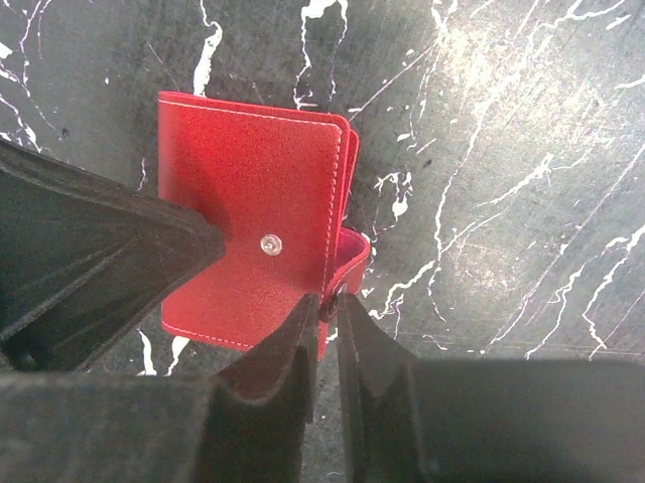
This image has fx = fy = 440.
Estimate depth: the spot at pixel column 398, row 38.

About 6.1 inches.

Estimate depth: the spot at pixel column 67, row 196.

About 4.6 inches.

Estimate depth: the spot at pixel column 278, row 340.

About 3.9 inches.

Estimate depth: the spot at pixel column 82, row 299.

About 5.1 inches.

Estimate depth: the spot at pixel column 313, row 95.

About 6.6 inches.

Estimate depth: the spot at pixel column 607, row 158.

About 6.3 inches.

